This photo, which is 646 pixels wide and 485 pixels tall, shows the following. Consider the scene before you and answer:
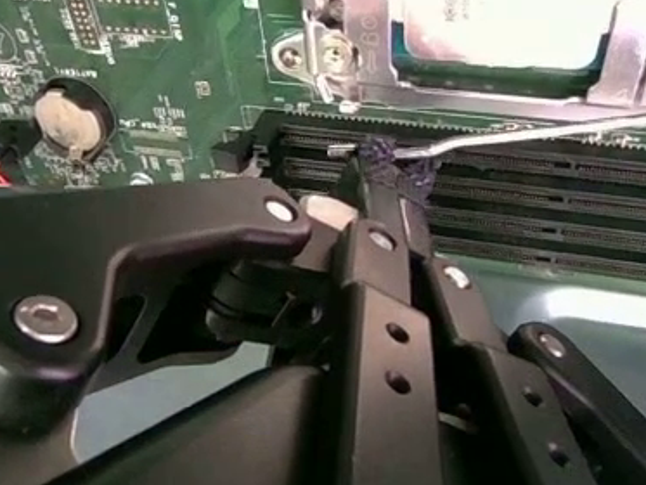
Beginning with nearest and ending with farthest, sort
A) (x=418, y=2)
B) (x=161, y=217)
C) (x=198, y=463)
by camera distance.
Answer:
1. (x=198, y=463)
2. (x=161, y=217)
3. (x=418, y=2)

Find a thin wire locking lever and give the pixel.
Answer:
(553, 132)

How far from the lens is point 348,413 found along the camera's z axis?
0.246 feet

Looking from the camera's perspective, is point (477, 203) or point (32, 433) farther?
point (477, 203)

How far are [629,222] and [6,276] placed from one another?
14.3cm

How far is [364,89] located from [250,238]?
0.066m

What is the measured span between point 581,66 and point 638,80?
1.2 centimetres

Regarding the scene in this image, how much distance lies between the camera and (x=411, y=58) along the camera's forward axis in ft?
0.480

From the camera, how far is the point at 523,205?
17.2 cm

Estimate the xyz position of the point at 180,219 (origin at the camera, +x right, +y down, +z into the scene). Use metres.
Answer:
(-0.020, -0.003, 0.098)

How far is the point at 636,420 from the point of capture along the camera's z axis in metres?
0.109

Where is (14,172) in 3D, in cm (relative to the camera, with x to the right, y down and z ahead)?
(-8.9, -2.0, 19.8)

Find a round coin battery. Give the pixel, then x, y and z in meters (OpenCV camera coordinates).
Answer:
(73, 122), at (-0.068, -0.033, 0.188)

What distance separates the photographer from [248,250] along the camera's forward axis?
0.105 meters

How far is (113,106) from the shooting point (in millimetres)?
188

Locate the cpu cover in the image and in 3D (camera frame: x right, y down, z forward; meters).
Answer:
(354, 33), at (0.007, -0.044, 0.145)

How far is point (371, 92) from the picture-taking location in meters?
0.157

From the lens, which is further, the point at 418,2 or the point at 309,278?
the point at 418,2

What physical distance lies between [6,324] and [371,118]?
4.45 inches

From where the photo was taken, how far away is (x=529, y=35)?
0.439 ft
